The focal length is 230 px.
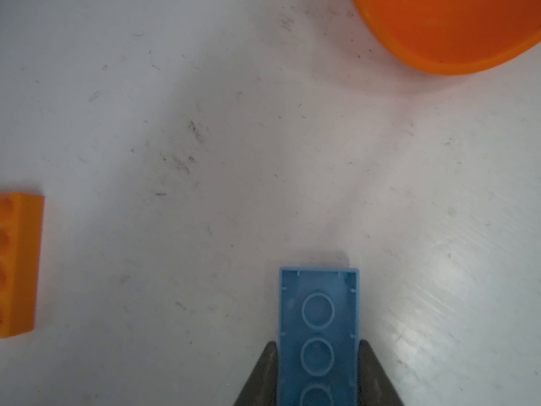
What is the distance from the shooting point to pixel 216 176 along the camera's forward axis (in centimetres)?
11.3

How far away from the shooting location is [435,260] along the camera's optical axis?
8.4cm

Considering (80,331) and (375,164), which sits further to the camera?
(80,331)

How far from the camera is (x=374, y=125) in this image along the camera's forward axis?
97 mm

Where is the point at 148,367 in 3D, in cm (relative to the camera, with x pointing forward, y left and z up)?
(10.9, 5.5, -7.1)

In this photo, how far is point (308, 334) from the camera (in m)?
0.079

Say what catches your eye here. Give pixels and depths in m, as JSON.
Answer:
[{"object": "blue brick", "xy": [319, 309], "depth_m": 0.079}, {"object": "orange bowl", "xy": [470, 31], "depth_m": 0.082}, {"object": "desk", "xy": [207, 140], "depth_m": 0.116}]

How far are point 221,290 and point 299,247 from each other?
1.59 inches

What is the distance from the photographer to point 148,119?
0.125 meters

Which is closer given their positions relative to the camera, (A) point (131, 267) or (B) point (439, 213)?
(B) point (439, 213)

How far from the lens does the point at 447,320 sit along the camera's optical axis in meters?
0.080

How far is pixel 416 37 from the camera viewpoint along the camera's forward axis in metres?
0.088

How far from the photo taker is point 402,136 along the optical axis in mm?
93

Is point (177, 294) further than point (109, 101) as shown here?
No

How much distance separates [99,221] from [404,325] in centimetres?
14.7

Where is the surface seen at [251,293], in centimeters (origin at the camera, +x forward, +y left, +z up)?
(10.2, 0.8, -3.8)

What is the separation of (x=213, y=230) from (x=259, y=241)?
2.2 centimetres

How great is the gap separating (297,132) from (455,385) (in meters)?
0.119
